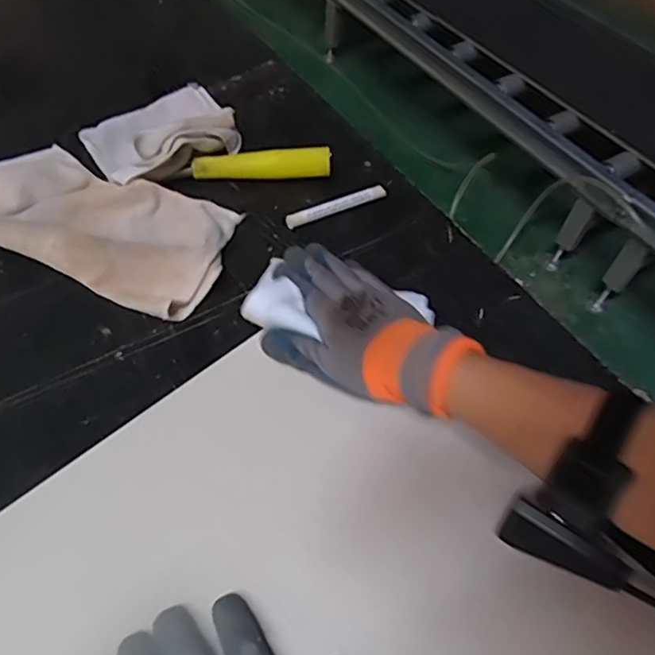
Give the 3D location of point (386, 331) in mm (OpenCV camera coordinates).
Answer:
(42, 2, 414)

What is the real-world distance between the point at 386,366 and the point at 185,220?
0.261 meters

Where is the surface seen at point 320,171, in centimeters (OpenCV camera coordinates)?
(-0.7, -15.9, 58.6)

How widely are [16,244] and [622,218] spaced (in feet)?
4.531

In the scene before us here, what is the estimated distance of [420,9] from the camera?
182.8cm

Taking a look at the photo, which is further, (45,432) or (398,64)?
(398,64)

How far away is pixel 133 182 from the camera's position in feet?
1.778

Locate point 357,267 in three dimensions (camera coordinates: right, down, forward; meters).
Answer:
(0.026, -0.052, 0.502)

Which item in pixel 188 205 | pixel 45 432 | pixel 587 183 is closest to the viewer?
pixel 45 432

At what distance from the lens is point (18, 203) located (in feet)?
1.794

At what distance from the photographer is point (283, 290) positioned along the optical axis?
17.46 inches

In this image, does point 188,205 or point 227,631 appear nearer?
point 227,631

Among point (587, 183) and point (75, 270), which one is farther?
point (587, 183)

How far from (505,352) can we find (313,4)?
2.011m

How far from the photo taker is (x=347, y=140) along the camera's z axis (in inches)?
24.91

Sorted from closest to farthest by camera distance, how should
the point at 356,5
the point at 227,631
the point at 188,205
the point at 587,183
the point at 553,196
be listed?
the point at 227,631 < the point at 188,205 < the point at 587,183 < the point at 553,196 < the point at 356,5

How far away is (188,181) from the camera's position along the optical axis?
585mm

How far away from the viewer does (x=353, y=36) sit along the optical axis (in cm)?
208.9

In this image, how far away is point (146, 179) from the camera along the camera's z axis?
55.8cm

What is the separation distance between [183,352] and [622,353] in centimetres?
138.4

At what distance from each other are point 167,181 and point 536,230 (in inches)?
52.38

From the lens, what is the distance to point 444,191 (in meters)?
1.835

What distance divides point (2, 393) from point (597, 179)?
139.1cm
